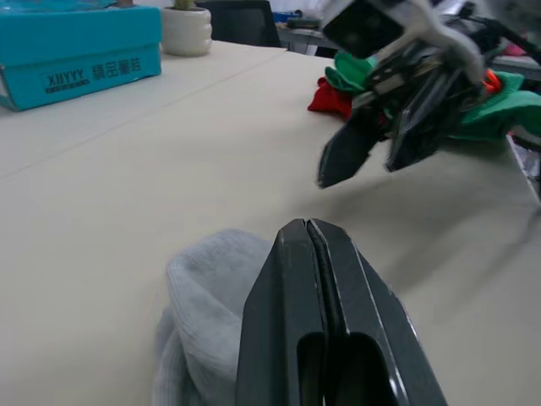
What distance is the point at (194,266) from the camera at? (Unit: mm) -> ~144 millimeters
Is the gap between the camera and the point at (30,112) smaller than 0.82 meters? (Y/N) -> Y
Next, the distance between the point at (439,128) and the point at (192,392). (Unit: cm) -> ~19.3 centimeters
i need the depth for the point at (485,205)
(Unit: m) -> ~0.271 meters
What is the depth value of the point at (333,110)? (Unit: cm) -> ~43.8 centimeters
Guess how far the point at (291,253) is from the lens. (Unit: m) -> ~0.072 meters
